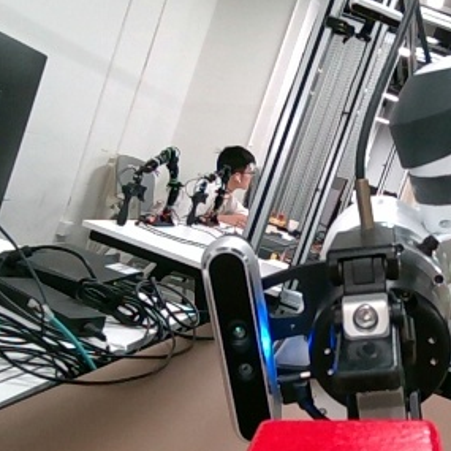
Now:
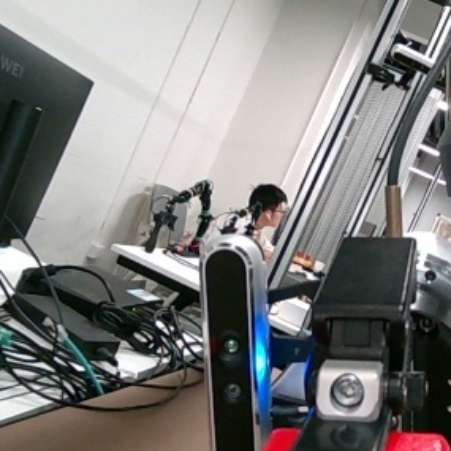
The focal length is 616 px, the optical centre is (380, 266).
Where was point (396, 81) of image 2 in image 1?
[356, 33]
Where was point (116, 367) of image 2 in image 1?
[105, 342]
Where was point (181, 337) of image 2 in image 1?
[165, 307]
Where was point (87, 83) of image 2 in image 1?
[41, 57]
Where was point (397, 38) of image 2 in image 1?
out of view
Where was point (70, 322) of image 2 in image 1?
[53, 301]
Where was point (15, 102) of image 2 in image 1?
out of view
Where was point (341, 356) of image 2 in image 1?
moved
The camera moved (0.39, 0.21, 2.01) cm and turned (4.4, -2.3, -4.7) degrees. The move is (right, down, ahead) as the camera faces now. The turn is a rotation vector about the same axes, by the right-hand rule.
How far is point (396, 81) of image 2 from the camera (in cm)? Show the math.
Match in image 1: (356, 33)
Lens distortion: small
With the camera's turn undone = (356, 33) rotated by (-4.4, 2.3, 4.7) degrees = (398, 85)
Disparity in y = 85 - 81 = 4 px, too small to triangulate
Depth by eye ≈ 143.0 cm
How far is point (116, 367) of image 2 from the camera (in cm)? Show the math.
Match in image 1: (105, 342)
Lens distortion: small
With the camera's turn undone = (105, 342) rotated by (-4.4, 2.3, 4.7) degrees = (124, 367)
Disparity in x = 124 - 116 = 8 px, too small to triangulate
Depth by eye ≈ 98.5 cm
